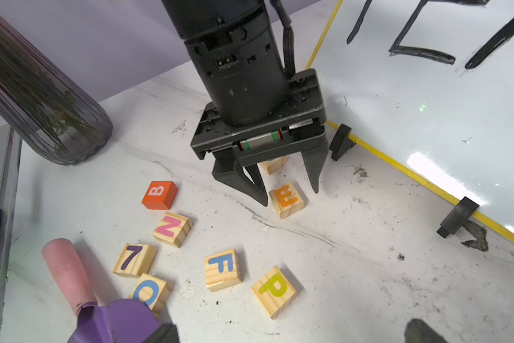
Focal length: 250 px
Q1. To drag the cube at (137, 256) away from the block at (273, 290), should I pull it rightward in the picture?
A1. no

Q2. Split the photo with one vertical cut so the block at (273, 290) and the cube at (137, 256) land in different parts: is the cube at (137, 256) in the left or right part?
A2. left

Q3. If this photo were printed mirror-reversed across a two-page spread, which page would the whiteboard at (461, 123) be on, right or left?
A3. left

